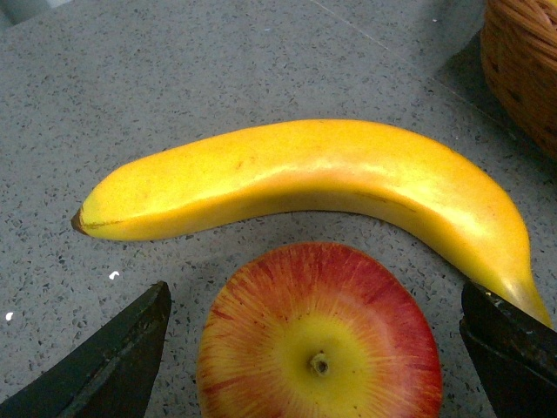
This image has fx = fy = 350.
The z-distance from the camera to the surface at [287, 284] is 8.6 cm.
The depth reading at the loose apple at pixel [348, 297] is 8.4 cm.
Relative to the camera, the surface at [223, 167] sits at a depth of 14.0 cm.
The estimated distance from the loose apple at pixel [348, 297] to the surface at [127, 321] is 5.2 cm.
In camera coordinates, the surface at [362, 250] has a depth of 15.8 cm.
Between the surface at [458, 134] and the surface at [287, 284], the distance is 15.2 cm.
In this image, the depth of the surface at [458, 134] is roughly 18.8 cm.
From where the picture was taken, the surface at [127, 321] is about 7.8 cm away.
